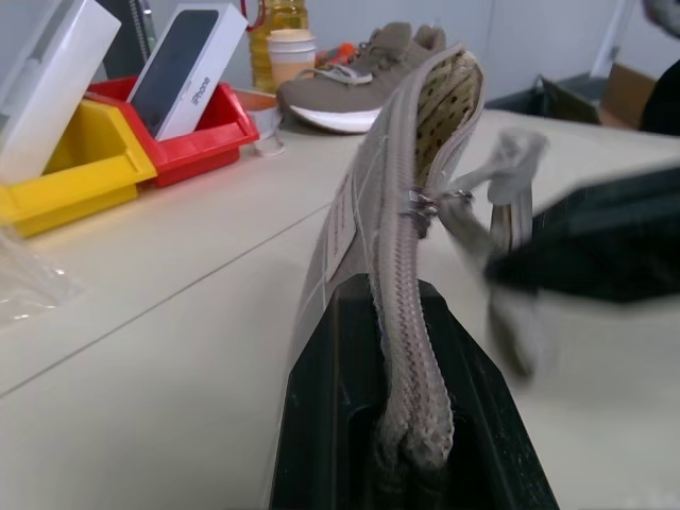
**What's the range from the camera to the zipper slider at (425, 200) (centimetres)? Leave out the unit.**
8.4

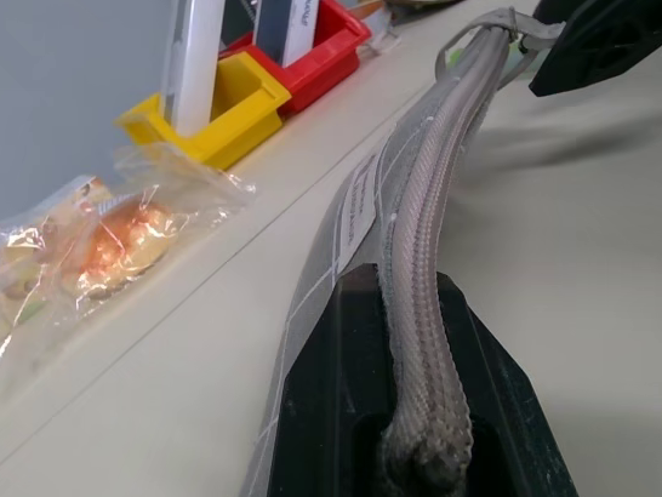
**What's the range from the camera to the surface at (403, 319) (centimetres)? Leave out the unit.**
6.7

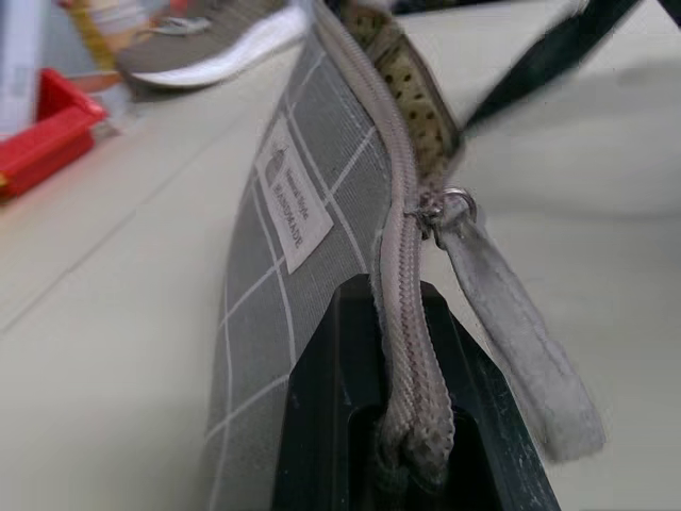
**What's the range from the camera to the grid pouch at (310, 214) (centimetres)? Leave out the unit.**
12.3

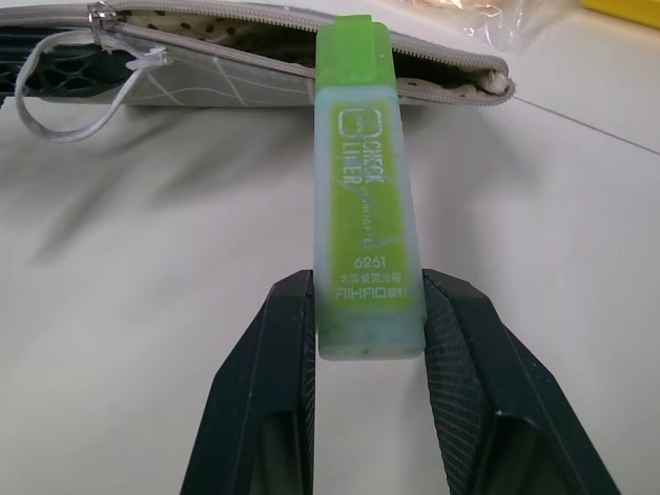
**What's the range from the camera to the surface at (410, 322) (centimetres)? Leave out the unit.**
8.3

